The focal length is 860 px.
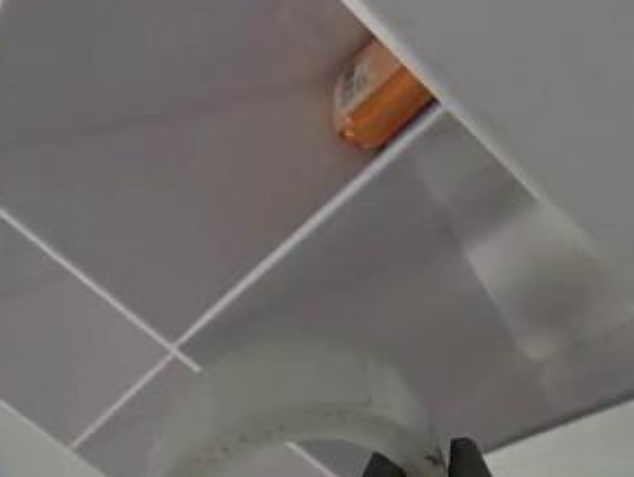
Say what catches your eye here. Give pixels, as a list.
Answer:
- translucent tape ring [239, 438]

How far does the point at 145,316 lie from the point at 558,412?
8.5cm

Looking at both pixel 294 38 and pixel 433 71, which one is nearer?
pixel 433 71

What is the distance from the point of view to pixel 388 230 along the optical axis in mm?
166

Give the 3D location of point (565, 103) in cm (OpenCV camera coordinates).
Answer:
(3.4, -1.9, 11.8)

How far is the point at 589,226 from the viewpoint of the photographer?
0.110 metres

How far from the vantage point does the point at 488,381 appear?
0.213 meters

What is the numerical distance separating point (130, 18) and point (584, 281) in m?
0.118

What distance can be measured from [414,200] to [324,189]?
0.063 metres

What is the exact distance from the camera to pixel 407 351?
204mm

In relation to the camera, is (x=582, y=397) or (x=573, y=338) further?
(x=573, y=338)

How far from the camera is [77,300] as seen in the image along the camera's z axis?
0.272m

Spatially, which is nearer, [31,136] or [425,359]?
[31,136]

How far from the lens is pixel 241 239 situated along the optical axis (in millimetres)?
196

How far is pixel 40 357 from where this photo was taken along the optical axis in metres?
0.261

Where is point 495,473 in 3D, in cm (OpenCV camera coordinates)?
(5.5, 7.3, 25.7)

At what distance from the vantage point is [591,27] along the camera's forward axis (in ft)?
0.429

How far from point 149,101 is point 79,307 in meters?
0.104
